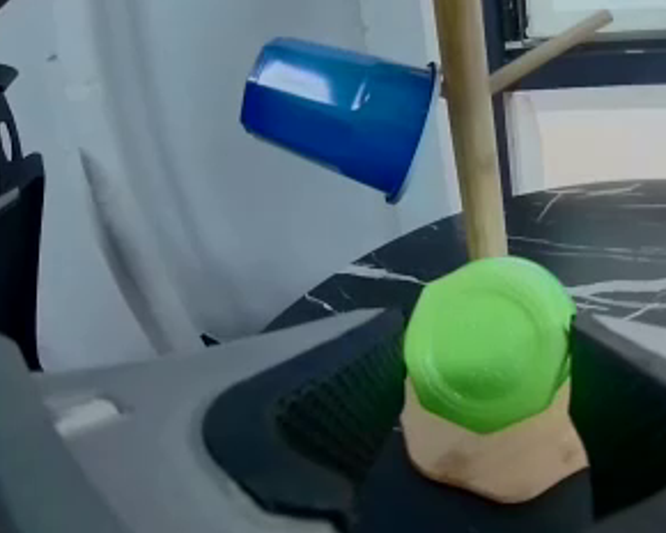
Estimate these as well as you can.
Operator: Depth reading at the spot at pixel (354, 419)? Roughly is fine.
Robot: 0.10 m
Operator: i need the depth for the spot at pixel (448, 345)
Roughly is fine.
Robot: 0.11 m
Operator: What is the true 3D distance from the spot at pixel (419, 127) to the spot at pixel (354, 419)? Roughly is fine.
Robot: 0.10 m
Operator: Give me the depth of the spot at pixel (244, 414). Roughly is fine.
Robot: 0.07 m
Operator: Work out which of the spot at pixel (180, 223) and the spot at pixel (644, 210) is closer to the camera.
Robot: The spot at pixel (644, 210)
